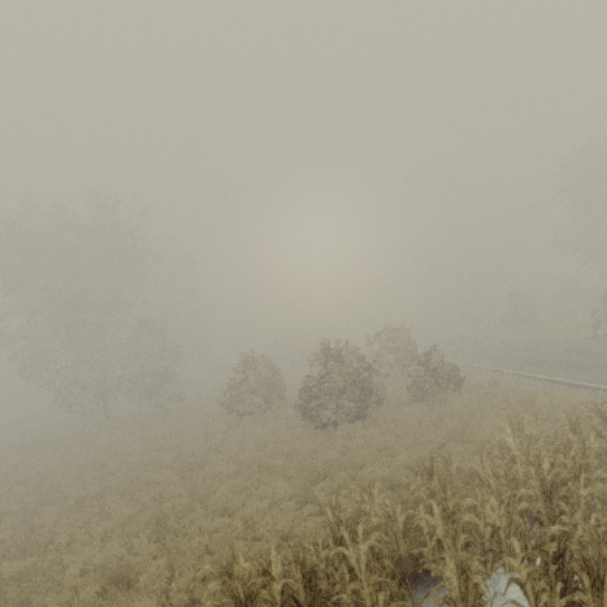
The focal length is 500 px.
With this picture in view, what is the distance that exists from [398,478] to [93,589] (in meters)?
7.42

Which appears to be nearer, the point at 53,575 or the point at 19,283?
the point at 53,575

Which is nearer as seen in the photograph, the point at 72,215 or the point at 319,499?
the point at 319,499

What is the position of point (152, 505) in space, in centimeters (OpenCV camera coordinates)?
(-451, 617, 1498)

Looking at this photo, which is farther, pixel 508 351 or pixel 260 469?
pixel 508 351

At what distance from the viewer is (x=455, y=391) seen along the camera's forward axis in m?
21.3

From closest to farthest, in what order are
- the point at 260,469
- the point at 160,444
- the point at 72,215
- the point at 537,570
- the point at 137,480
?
the point at 537,570 → the point at 260,469 → the point at 137,480 → the point at 160,444 → the point at 72,215

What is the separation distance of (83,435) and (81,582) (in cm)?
2760

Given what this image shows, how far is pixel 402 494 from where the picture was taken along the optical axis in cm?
1092

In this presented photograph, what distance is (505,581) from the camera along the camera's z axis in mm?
7927

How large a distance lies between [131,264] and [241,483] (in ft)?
102

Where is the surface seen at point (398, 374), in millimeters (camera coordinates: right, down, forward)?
(6162, 4734, 31315)

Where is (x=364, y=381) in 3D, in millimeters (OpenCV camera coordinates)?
(2584, 3351, 20515)

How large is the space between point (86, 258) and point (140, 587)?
108 feet

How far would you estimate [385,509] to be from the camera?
351 inches

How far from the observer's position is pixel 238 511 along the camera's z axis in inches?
522

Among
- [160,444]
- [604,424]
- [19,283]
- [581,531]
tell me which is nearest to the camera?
[581,531]

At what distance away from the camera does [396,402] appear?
72.4 feet

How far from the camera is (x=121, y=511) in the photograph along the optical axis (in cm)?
1475

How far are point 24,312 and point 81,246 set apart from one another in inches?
246

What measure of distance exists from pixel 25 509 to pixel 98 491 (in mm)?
2437
